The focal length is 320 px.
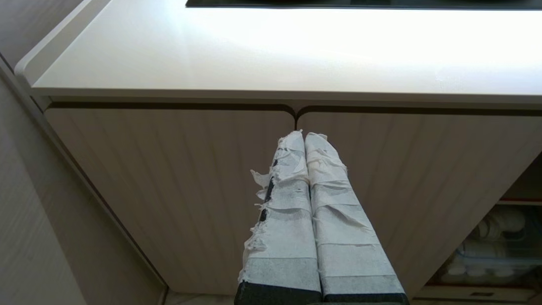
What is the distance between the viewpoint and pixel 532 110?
1.580ft

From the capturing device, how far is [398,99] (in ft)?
1.555

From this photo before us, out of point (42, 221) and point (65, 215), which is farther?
point (65, 215)

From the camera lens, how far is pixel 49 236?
0.628 meters

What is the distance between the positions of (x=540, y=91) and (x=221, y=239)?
70.6 cm

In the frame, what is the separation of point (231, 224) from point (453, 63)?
0.557 m

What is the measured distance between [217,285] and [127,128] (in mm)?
740

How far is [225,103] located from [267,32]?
0.594ft

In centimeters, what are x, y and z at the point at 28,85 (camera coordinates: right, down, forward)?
(-36.4, -10.1, 49.1)

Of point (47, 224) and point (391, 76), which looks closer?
point (391, 76)

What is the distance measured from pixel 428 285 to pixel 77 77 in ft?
3.871

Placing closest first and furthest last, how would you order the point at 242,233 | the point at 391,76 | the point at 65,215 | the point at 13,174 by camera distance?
the point at 391,76
the point at 13,174
the point at 65,215
the point at 242,233

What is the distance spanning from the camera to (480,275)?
1059 millimetres

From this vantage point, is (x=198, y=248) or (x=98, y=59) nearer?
(x=98, y=59)

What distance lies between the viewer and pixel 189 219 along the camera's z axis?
29.87 inches

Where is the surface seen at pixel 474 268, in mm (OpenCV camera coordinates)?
(674, 385, 1032)

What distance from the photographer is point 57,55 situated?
1.808ft

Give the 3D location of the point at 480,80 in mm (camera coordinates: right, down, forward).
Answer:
(316, -109, 481)

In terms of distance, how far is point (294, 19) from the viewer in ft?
2.063

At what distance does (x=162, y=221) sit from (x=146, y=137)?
0.964ft

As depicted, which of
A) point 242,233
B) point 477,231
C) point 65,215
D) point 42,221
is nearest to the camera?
point 42,221

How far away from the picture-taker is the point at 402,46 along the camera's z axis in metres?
0.552

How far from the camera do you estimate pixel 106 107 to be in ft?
1.680
